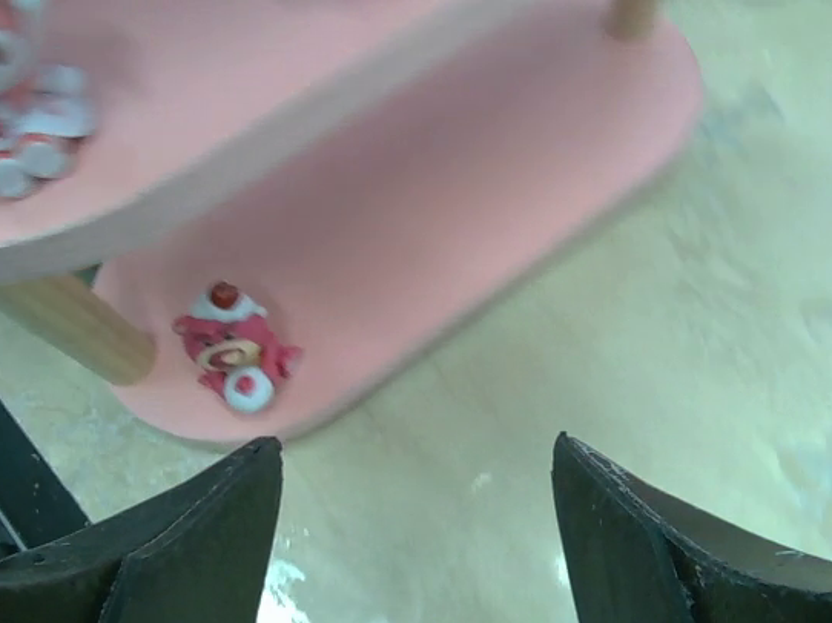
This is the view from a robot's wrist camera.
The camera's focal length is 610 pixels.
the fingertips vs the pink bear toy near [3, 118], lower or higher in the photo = lower
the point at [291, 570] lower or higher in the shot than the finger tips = lower
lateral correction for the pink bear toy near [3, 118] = left
